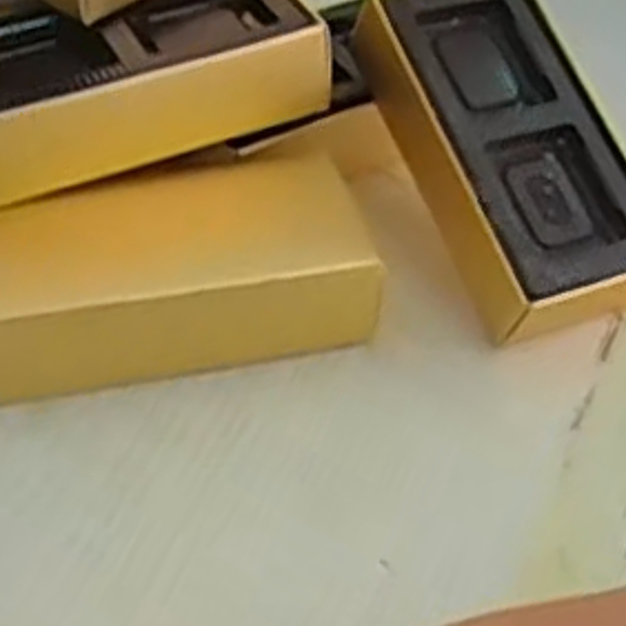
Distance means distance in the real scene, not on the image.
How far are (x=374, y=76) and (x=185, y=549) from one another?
16.5 cm

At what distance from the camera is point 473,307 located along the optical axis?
1.256 ft

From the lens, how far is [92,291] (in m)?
0.34

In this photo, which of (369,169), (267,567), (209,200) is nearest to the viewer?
(267,567)

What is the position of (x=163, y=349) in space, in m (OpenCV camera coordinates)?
(-0.042, 0.010, 0.355)

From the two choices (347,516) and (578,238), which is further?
(578,238)

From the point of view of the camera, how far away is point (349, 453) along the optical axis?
0.35m

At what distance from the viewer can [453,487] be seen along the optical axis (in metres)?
0.34

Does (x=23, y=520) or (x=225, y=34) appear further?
(x=225, y=34)

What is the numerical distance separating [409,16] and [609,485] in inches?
6.06

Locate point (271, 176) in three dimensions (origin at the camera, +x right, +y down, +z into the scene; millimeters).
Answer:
(-12, -42, 385)

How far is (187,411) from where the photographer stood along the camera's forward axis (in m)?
0.35

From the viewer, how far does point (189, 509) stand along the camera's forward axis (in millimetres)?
332

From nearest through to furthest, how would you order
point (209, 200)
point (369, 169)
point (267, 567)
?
point (267, 567)
point (209, 200)
point (369, 169)

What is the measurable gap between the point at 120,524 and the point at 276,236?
93 millimetres

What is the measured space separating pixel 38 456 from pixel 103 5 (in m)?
0.13

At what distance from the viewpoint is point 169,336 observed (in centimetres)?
35.2

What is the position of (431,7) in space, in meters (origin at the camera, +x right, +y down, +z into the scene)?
(0.037, -0.096, 0.394)

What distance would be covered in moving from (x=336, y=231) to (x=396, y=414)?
5.7 centimetres

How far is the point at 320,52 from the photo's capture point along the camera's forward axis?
38.0cm

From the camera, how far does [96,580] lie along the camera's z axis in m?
0.32

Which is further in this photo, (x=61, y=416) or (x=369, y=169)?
(x=369, y=169)
